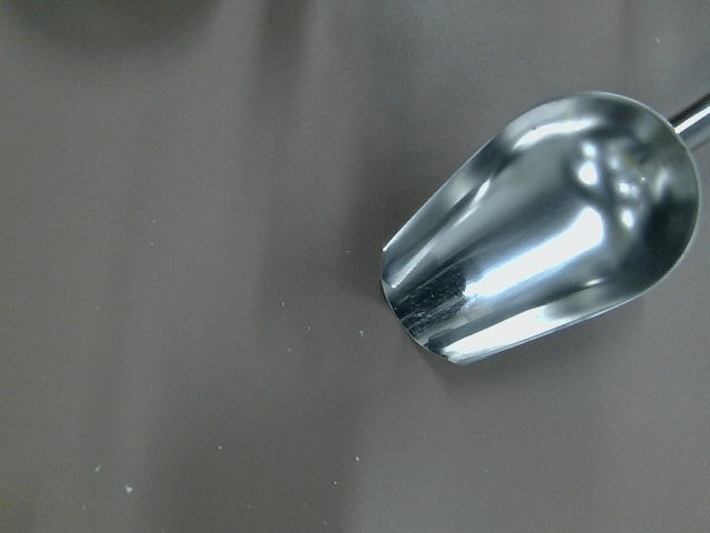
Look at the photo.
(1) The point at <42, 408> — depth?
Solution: ~26.9 cm
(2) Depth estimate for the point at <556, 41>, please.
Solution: ~27.9 cm
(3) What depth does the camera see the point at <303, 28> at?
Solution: ~28.4 cm
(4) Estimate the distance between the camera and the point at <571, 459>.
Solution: ~25.7 cm
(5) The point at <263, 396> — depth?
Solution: ~26.6 cm
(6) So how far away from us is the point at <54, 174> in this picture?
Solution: ~28.1 cm
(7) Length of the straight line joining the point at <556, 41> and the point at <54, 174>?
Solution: ~28.3 cm
